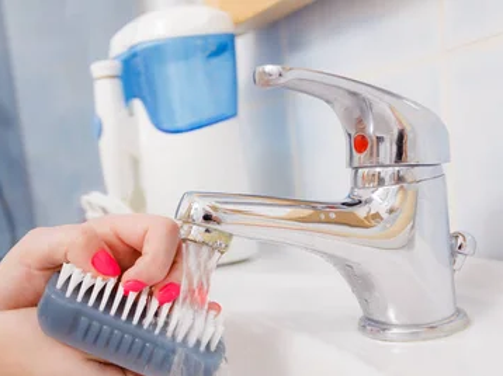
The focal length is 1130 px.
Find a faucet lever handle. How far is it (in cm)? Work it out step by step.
Location: (370, 118)
Edge pixels: (259, 66), (448, 157)
Size in the image = √((448 − 259)² + (157 − 66)²) = 210 px
True size ≈ 9.6 cm
Depth = focal length × true size / size in the image = 1130 × 9.6 / 210 = 51.7 cm
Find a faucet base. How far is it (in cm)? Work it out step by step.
Location: (415, 330)
Edge pixels: (360, 331), (469, 323)
Size in the image = √((469 − 360)² + (331 − 323)²) = 109 px
True size ≈ 5.2 cm
Depth = focal length × true size / size in the image = 1130 × 5.2 / 109 = 53.9 cm
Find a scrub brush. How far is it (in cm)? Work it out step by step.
Location: (132, 329)
Edge pixels: (42, 296), (222, 361)
Size in the image = √((222 − 42)² + (361 − 296)²) = 191 px
True size ≈ 8.5 cm
Depth = focal length × true size / size in the image = 1130 × 8.5 / 191 = 50.3 cm
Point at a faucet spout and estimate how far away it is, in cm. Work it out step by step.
Location: (358, 244)
Edge pixels: (187, 194), (451, 272)
Size in the image = √((451 − 187)² + (272 − 194)²) = 275 px
True size ≈ 12.8 cm
Depth = focal length × true size / size in the image = 1130 × 12.8 / 275 = 52.6 cm
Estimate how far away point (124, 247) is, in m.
0.56
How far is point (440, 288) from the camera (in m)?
0.53
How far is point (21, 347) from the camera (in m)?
0.53
